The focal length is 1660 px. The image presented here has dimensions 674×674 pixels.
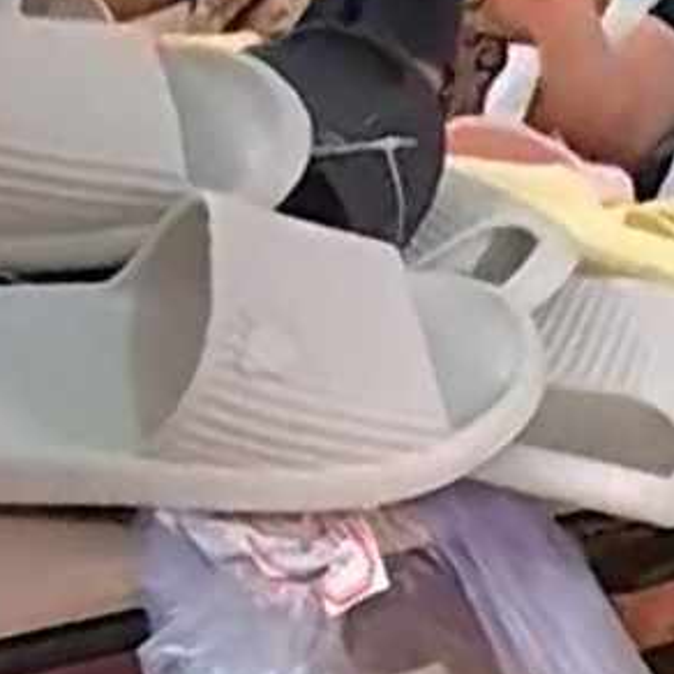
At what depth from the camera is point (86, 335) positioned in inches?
22.97

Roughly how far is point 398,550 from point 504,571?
44 millimetres

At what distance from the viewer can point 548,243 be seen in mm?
693

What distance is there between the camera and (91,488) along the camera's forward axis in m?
0.53

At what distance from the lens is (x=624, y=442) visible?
61.0cm

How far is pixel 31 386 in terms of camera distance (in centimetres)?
57.4

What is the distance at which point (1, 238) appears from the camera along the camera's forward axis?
578mm

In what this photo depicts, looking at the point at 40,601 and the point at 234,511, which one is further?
the point at 234,511

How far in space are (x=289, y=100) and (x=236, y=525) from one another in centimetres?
16.9

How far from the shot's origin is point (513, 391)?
58.1 centimetres

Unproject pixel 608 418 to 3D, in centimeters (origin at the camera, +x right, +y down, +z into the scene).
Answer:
(9.7, 3.0, 60.4)

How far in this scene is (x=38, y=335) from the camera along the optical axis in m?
0.58

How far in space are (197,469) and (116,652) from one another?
0.07m

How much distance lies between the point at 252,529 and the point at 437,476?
0.06 metres

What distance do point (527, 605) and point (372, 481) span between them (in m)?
0.10

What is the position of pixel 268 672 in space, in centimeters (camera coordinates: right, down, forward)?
(-2.0, 9.8, 47.7)

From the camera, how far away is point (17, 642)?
1.556 ft

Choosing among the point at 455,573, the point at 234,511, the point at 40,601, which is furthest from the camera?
the point at 455,573

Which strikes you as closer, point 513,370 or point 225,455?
point 225,455

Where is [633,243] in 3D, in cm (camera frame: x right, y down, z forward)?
(13.9, -4.3, 80.2)

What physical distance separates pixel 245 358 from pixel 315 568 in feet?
0.23

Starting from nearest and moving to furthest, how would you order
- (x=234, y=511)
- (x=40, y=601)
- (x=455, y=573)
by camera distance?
(x=40, y=601) → (x=234, y=511) → (x=455, y=573)

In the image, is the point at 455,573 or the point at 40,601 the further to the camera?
the point at 455,573
